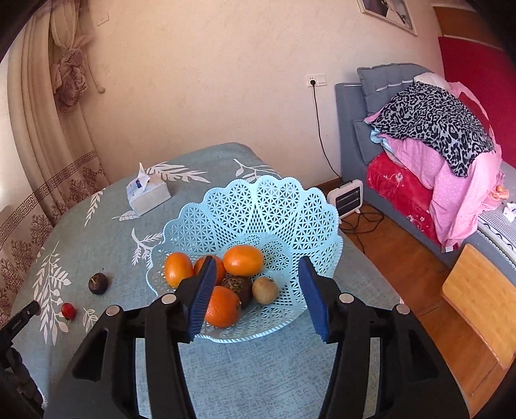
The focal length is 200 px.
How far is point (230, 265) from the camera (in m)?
0.20
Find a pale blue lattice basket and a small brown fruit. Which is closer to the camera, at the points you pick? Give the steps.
Pale blue lattice basket: pixel (289, 221), depth ≈ 25.1 cm
Small brown fruit: pixel (266, 291), depth ≈ 17.6 cm
Depths: 17.6 < 25.1
Closer: small brown fruit
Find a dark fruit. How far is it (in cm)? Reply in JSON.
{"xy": [97, 284], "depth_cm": 22.0}
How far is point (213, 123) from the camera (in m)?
1.10
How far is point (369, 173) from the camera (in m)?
1.20
